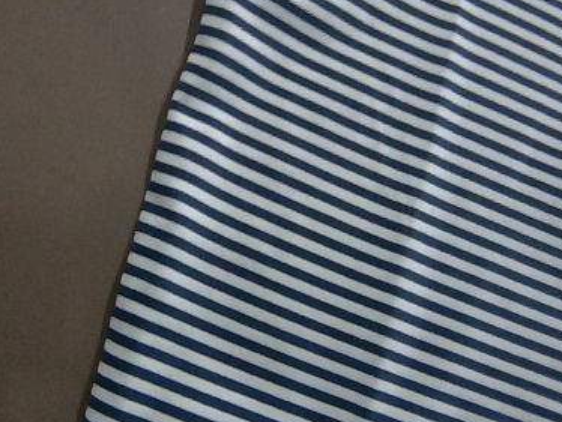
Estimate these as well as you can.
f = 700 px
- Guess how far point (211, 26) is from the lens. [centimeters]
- 20.8 cm
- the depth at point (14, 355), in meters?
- 0.193 m
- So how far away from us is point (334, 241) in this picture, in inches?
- 8.6 in
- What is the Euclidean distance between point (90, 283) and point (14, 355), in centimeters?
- 2.8 cm
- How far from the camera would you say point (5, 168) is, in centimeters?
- 19.4 cm
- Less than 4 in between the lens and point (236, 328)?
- No
